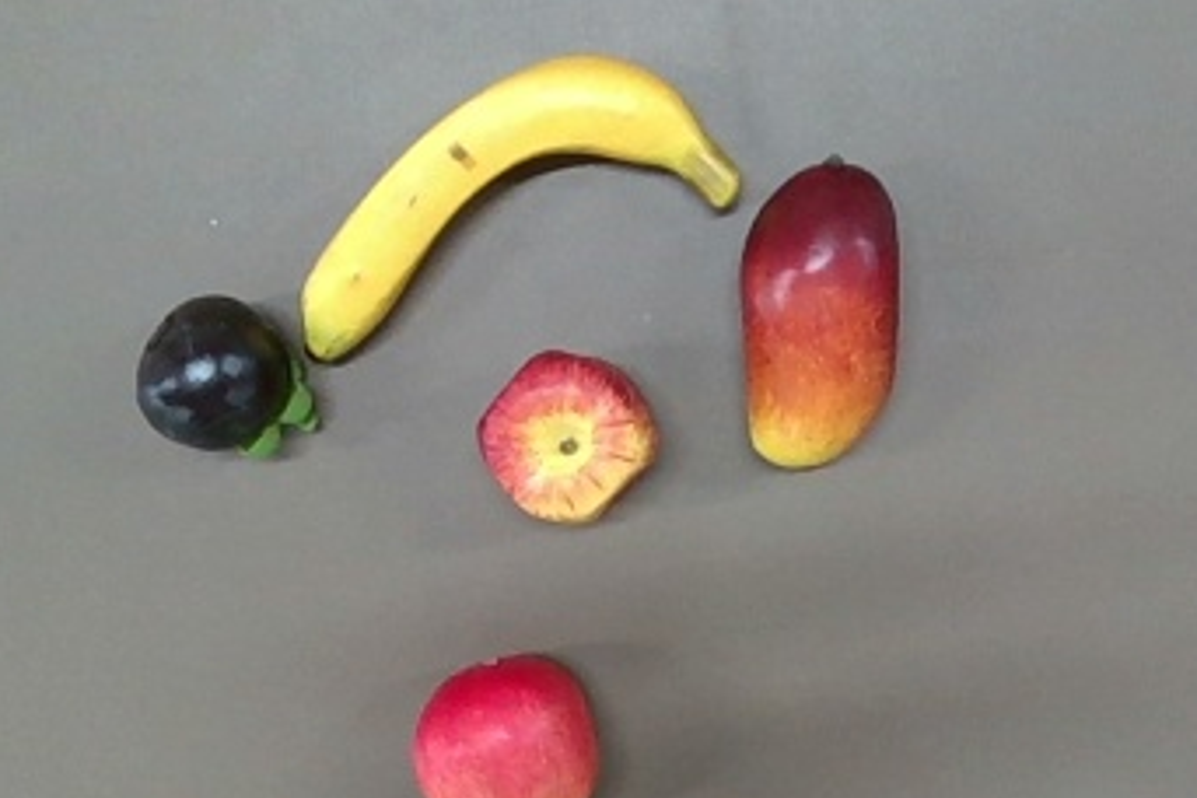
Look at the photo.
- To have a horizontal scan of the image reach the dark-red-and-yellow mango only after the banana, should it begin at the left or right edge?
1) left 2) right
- 1
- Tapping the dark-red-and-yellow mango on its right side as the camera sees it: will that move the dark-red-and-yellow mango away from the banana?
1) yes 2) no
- 2
